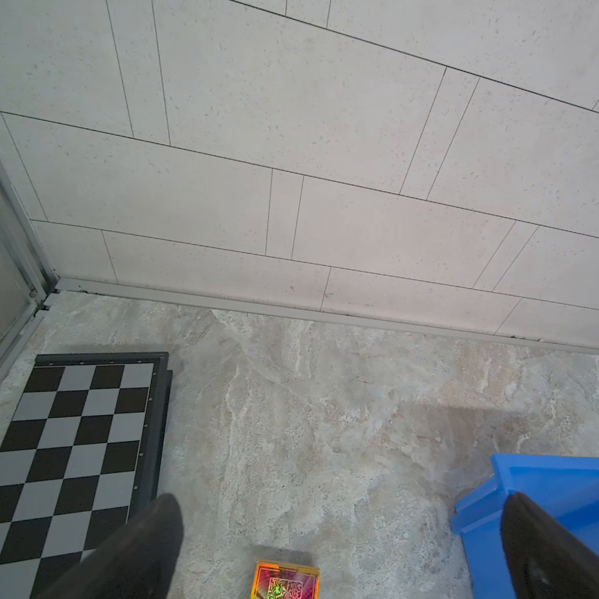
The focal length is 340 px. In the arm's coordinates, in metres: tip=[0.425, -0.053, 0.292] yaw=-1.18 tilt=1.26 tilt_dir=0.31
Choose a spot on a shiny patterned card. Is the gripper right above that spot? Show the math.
Shiny patterned card: pixel (274, 577)
Going straight down, the gripper lands: below the picture
Offset right in the picture ≈ -0.002 m
Offset up in the picture ≈ 0.016 m
Picture right, in the arm's axes = (cos(yaw), sin(yaw)) = (cos(-1.18), sin(-1.18)) = (0.381, -0.925)
Picture up, in the arm's axes = (-sin(yaw), cos(yaw)) = (0.925, 0.381)
Move = offset right * picture right + offset up * picture up = -0.002 * (0.381, -0.925) + 0.016 * (0.925, 0.381) = (0.014, 0.008) m
Target = tip + move = (0.425, -0.053) + (0.014, 0.008) = (0.439, -0.045) m
Length of the move = sqrt(0.014^2 + 0.008^2) = 0.016 m
Lined up (within 0.02 m)? 0.016 < 0.02, so yes
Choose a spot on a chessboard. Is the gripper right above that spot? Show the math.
Chessboard: pixel (75, 470)
Going straight down, the gripper lands: below the picture
Offset right in the picture ≈ -0.185 m
Offset up in the picture ≈ 0.078 m
Picture right, in the arm's axes = (cos(yaw), sin(yaw)) = (cos(-1.18), sin(-1.18)) = (0.381, -0.925)
Picture up, in the arm's axes = (-sin(yaw), cos(yaw)) = (0.925, 0.381)
Move = offset right * picture right + offset up * picture up = -0.185 * (0.381, -0.925) + 0.078 * (0.925, 0.381) = (0.002, 0.201) m
Target = tip + move = (0.425, -0.053) + (0.002, 0.201) = (0.427, 0.148) m
Length of the move = sqrt(0.002^2 + 0.201^2) = 0.201 m
Lined up (within 0.02 m)? 0.201 >= 0.02, so no
